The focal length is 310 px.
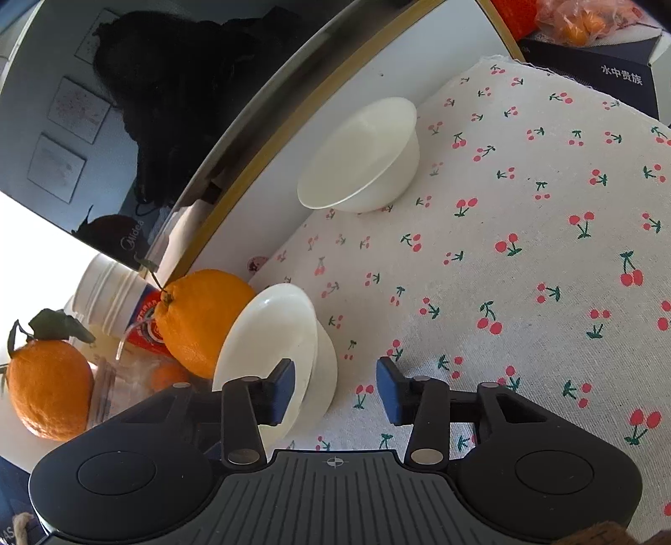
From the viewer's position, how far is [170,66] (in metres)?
0.172

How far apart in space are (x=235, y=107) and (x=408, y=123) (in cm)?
13.4

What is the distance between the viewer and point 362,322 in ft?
0.655

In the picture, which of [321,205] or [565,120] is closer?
[565,120]

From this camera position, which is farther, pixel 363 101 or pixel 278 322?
pixel 363 101

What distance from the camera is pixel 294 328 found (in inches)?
7.71

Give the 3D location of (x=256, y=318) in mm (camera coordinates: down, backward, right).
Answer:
(19, -201, -53)

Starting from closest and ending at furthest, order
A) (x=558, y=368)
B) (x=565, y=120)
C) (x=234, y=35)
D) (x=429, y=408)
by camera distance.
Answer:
(x=429, y=408)
(x=558, y=368)
(x=565, y=120)
(x=234, y=35)

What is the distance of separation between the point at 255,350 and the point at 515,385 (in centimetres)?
15.7

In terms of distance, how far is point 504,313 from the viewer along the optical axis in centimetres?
13.4

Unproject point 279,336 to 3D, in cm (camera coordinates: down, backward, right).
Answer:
(3.0, -20.0, -3.7)

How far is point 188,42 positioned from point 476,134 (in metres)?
0.232

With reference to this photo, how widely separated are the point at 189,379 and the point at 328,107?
0.970 ft

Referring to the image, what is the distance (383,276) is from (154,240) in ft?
0.711

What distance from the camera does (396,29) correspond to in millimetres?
216

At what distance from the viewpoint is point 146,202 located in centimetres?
23.7

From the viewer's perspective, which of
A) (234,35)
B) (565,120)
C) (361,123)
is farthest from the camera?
(361,123)

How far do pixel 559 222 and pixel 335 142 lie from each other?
0.656ft

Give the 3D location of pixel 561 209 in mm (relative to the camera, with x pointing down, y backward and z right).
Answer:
(-41, -127, 116)

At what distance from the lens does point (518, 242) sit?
142mm

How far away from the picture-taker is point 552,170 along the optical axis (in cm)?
13.7

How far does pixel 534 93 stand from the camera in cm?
15.9

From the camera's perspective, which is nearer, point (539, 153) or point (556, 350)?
point (556, 350)
